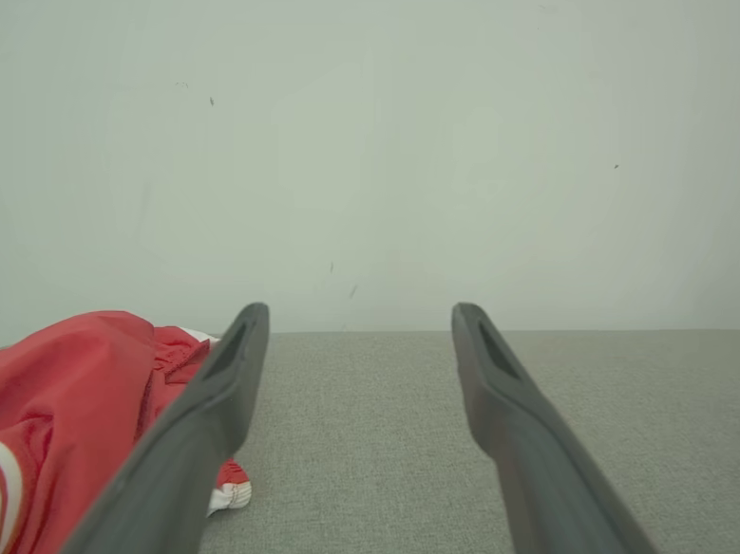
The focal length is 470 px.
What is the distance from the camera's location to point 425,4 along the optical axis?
542 millimetres

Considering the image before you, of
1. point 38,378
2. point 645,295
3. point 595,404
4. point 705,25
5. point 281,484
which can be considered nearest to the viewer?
point 38,378

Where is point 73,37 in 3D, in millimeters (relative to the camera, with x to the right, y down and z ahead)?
(-313, -255, 483)

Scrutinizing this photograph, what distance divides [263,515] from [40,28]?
537mm

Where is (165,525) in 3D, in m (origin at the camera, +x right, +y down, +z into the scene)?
(-0.029, 0.035, 0.062)

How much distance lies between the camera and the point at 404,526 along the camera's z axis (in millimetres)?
257

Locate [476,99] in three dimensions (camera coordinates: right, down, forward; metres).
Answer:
(0.133, -0.220, 0.585)

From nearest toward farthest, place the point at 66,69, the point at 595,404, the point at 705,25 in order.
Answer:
the point at 595,404
the point at 66,69
the point at 705,25

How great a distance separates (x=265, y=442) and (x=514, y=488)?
269 mm

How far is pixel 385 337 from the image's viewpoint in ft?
1.553

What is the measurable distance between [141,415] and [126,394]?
0.062ft

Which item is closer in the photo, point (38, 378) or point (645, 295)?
point (38, 378)

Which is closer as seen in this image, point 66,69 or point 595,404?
point 595,404

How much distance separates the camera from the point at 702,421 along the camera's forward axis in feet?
1.318

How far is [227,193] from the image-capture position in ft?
1.841

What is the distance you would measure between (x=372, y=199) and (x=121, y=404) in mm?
436

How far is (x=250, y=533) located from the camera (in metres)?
0.244

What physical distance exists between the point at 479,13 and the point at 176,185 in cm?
41.1

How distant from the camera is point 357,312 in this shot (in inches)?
25.15

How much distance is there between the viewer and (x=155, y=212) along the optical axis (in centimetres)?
55.1

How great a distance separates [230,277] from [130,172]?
169mm

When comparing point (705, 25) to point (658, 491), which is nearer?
point (658, 491)

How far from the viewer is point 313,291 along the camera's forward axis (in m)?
0.619
